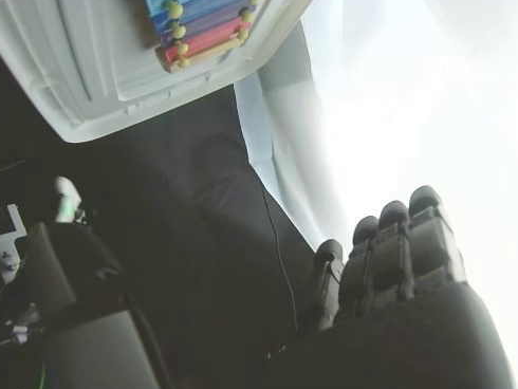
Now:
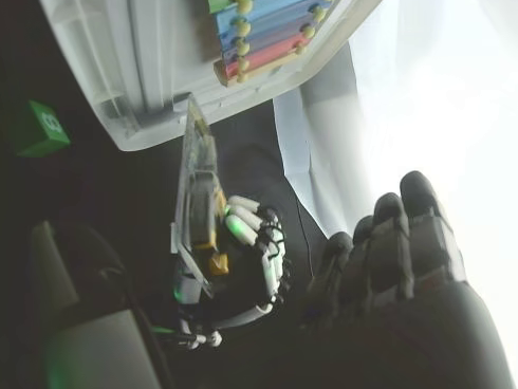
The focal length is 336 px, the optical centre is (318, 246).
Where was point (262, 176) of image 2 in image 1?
[229, 165]
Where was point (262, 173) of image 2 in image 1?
[229, 163]
